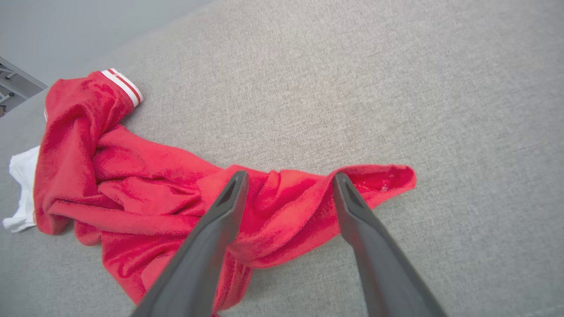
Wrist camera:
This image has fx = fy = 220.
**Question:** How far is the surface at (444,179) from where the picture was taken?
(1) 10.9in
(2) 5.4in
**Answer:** 2

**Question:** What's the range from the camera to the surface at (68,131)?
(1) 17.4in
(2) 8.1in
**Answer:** 2

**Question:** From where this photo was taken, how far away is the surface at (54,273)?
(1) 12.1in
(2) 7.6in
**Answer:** 2

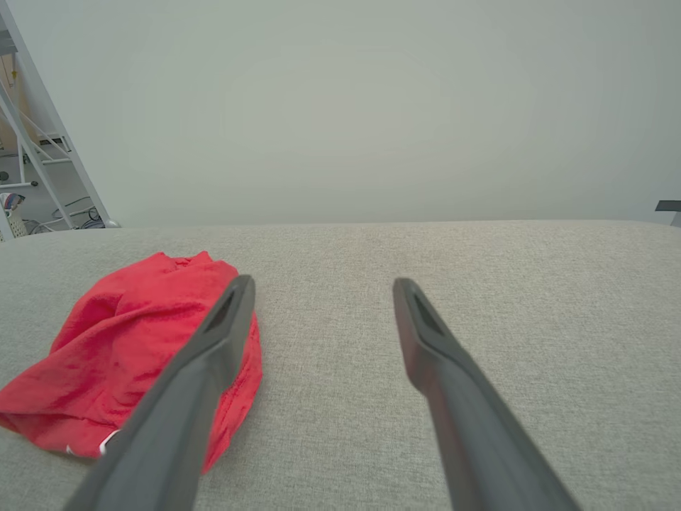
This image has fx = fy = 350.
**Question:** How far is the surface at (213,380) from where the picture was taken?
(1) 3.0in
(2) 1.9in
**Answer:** 1

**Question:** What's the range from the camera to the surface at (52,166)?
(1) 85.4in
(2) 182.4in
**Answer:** 1

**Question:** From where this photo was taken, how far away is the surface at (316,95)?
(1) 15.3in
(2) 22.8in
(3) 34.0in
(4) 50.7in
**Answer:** 2

